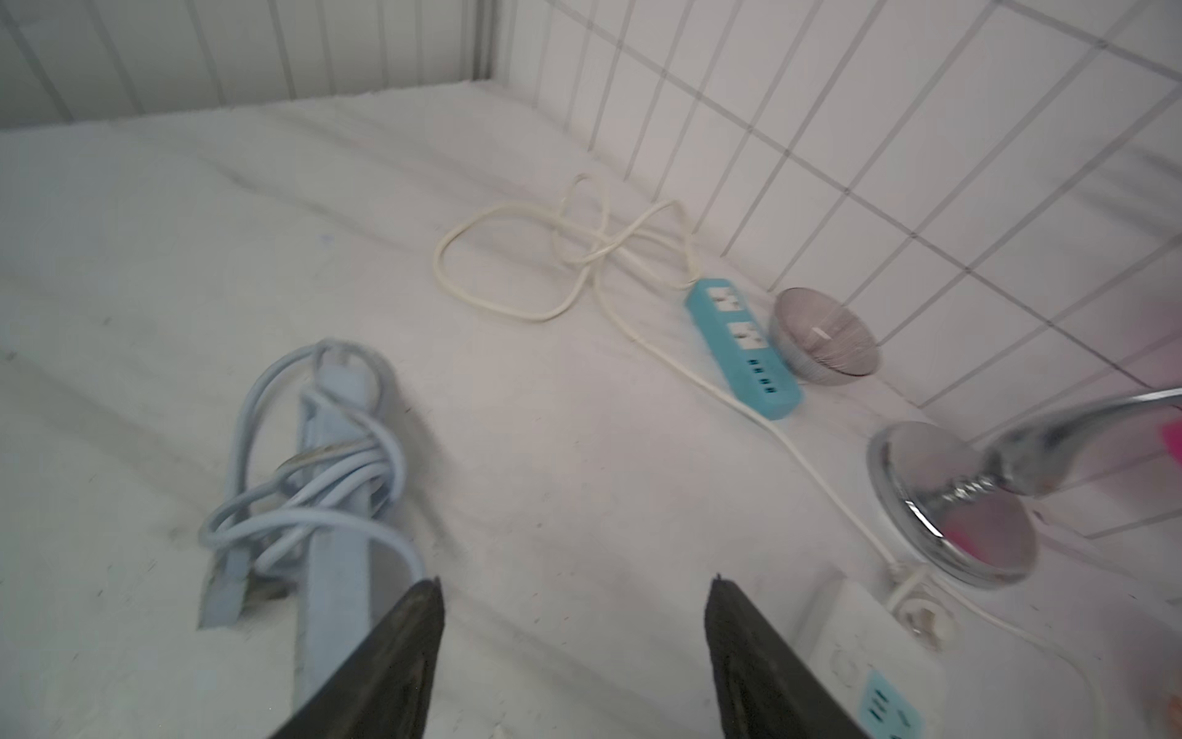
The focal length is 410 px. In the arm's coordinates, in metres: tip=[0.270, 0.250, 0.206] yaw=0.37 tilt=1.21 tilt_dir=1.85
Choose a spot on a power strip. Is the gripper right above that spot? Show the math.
Power strip: at (868, 660)
Where the gripper would land: (493, 701)
Offset right in the picture ≈ 0.241 m
Offset up in the picture ≈ 0.026 m
Picture right, in the arm's axes = (cos(yaw), sin(yaw)) = (cos(0.37), sin(0.37)) = (0.932, 0.362)
Picture up, in the arm's axes = (-sin(yaw), cos(yaw)) = (-0.362, 0.932)
Move = offset right × picture right + offset up × picture up = 0.241 × (0.932, 0.362) + 0.026 × (-0.362, 0.932) = (0.215, 0.111) m
Goal = tip + move = (0.270, 0.250) + (0.215, 0.111) = (0.485, 0.361) m
Length of the move = √(0.215² + 0.111²) = 0.242 m
Lined up (within 0.02 m)? 0.242 ≥ 0.02, so no
